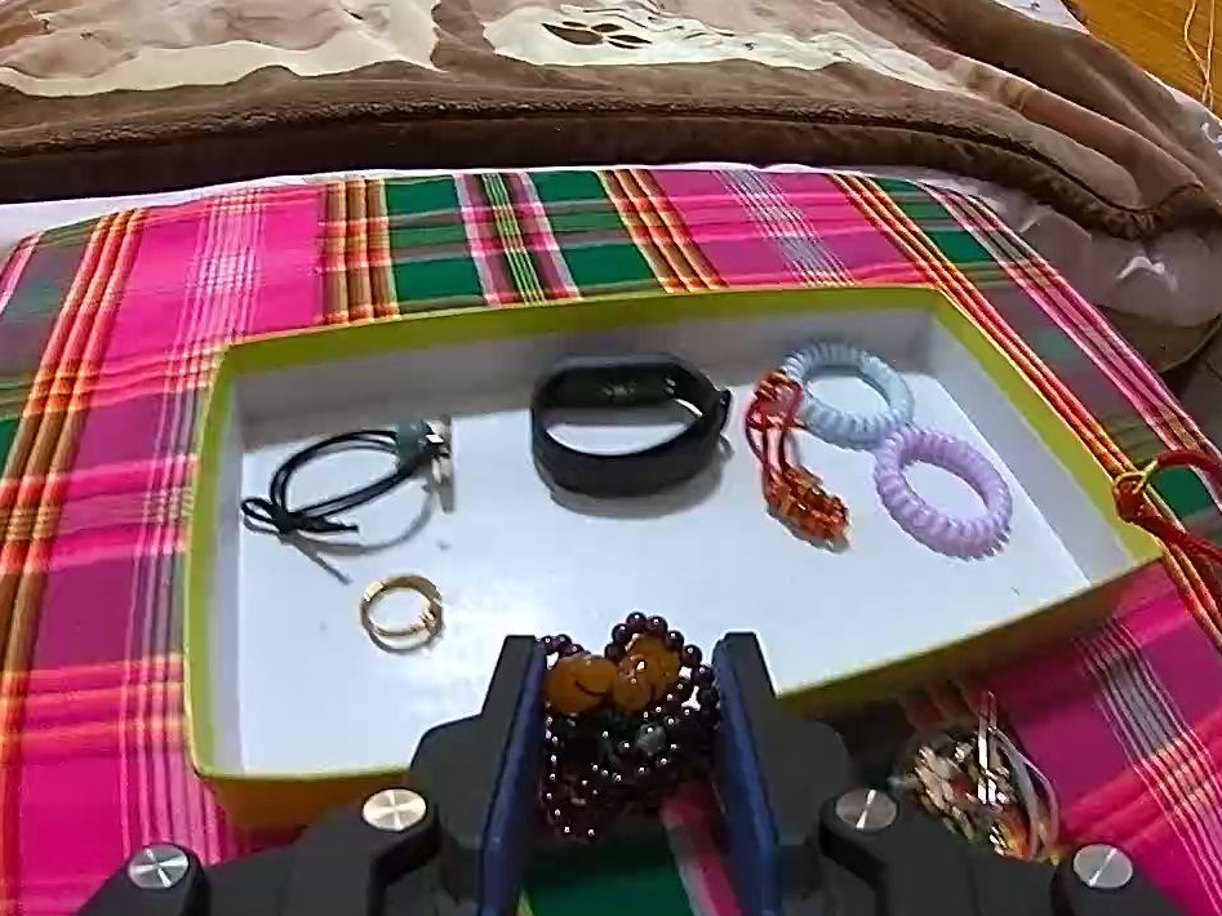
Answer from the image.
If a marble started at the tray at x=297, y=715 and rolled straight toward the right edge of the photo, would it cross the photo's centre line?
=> yes
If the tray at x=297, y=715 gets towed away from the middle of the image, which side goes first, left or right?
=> left
